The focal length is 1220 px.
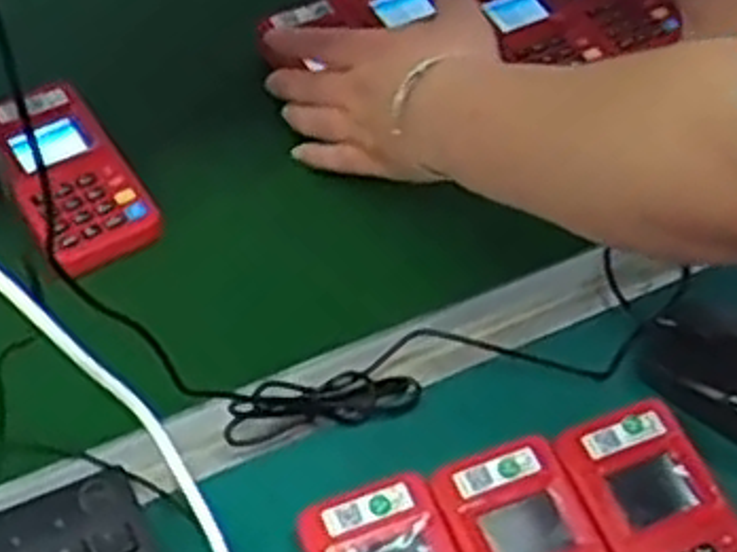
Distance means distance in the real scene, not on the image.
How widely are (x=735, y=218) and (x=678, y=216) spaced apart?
0.95 inches

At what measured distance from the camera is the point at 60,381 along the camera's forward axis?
65.3 centimetres

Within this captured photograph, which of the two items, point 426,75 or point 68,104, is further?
point 68,104

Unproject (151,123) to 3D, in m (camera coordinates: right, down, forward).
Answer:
(-0.169, -0.119, 0.951)

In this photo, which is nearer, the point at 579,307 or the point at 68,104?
the point at 579,307

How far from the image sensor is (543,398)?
579 millimetres

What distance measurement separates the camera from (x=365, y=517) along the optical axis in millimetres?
525

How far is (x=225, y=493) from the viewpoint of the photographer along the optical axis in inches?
22.00

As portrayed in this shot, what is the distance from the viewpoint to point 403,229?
68.6 cm

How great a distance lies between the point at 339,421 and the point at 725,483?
0.603ft

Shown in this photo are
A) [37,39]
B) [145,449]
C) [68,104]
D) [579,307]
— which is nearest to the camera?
[145,449]

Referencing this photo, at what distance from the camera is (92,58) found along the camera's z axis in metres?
0.919

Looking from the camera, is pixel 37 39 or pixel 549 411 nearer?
pixel 549 411

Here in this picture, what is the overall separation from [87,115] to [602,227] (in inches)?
12.43

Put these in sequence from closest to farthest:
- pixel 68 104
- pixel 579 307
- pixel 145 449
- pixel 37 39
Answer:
pixel 145 449 < pixel 579 307 < pixel 68 104 < pixel 37 39

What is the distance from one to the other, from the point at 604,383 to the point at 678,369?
3.6 centimetres

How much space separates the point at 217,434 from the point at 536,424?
15.1 cm

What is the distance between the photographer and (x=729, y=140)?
1.352ft

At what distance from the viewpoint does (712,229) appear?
0.445m

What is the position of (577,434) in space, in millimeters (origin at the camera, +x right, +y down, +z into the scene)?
(95, 72, 550)

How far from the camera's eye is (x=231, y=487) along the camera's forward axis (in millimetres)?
559

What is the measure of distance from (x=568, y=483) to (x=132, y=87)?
535 mm

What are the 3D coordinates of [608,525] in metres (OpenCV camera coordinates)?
(0.105, 0.109, 0.528)
